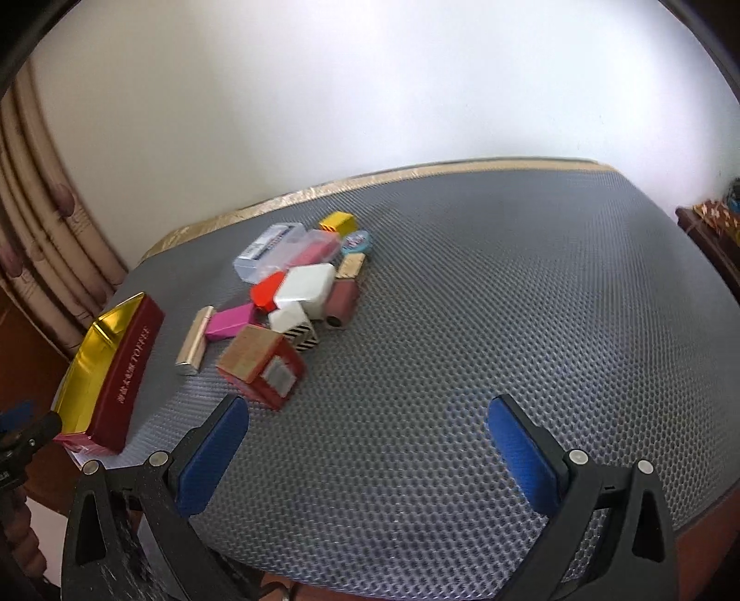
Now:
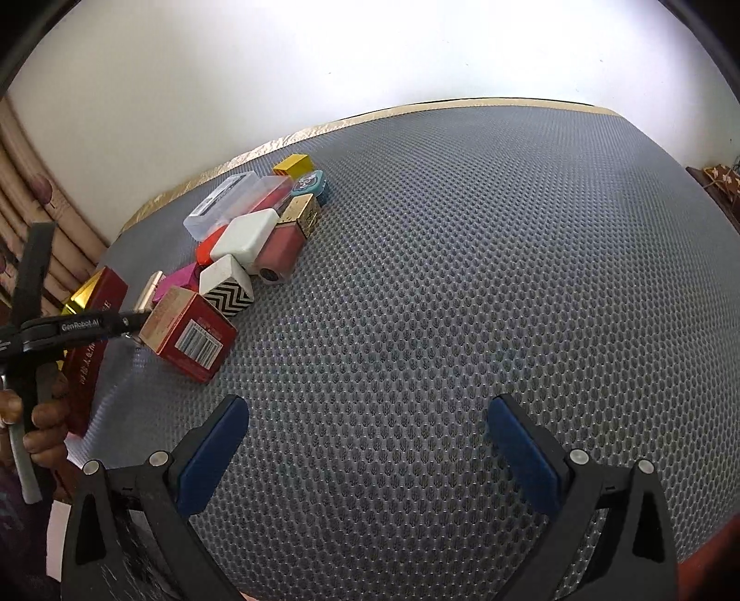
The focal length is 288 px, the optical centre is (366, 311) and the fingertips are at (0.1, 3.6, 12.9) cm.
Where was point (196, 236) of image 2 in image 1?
[244, 276]
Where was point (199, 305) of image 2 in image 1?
[282, 343]
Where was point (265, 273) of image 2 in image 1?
[330, 320]
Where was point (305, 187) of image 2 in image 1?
[355, 247]
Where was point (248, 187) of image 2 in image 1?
[298, 239]
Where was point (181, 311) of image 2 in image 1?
[268, 348]
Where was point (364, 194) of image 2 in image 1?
[404, 254]
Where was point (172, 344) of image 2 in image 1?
[259, 374]
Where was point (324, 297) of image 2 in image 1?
[384, 342]
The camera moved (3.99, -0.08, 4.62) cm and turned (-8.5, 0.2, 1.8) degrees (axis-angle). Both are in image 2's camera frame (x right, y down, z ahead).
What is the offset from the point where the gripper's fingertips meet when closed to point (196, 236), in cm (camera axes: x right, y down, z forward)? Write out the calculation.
Same point in image 1: (244, 276)
Lens distortion: too large to triangulate
Depth by eye ≈ 27.4 cm
Right of the camera ≈ -19.1 cm
Down from the camera ≈ -8.5 cm
From the fingertips = (right, down, depth) - fingertips = (-19.1, -8.5, 27.4) - (0.1, 3.6, 12.9) = (-19.2, -12.1, 14.5) cm
If I closed now, would that point be between the fingertips? no
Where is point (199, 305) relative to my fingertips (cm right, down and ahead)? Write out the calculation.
Same point in image 1: (282, 343)
Lens distortion: too large to triangulate
Depth by eye ≈ 14.7 cm
Right of the camera ≈ -9.7 cm
Down from the camera ≈ -0.3 cm
From the fingertips = (right, down, depth) - fingertips = (-9.7, -0.3, 14.7) - (0.1, 3.6, 12.9) = (-9.8, -3.9, 1.8) cm
If I closed now, would that point be between the fingertips? no
